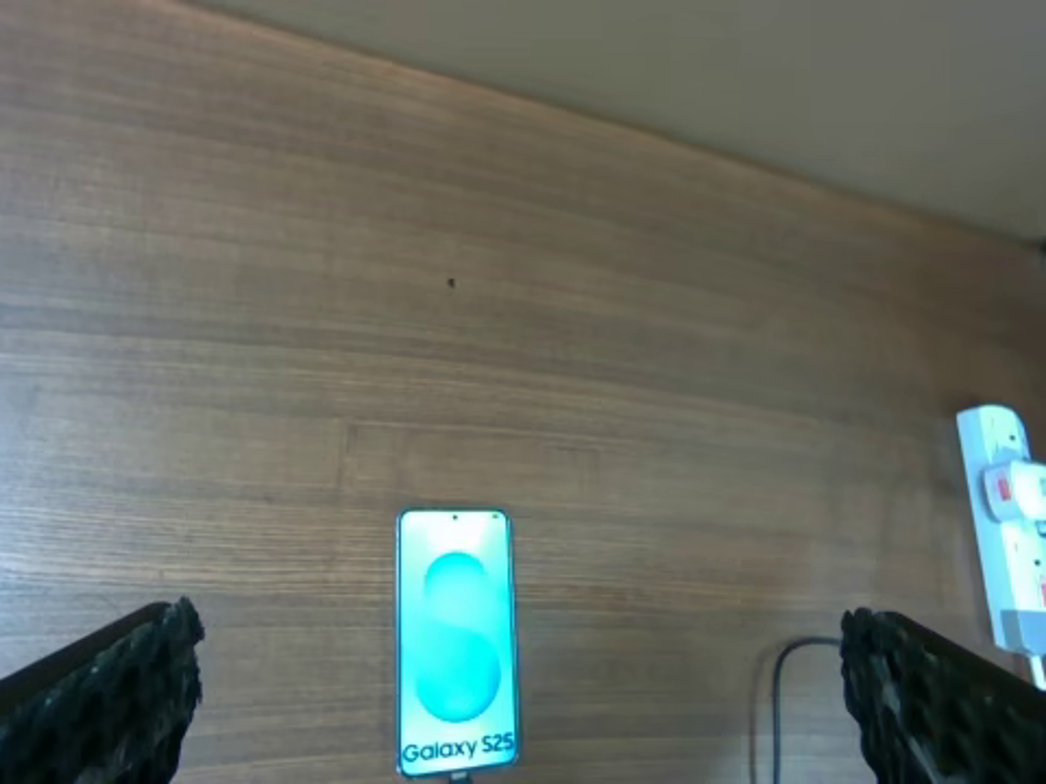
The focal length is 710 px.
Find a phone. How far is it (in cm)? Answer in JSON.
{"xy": [456, 613], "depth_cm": 41.3}
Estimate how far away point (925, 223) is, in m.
0.699
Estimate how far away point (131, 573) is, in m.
0.364
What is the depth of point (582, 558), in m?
0.458
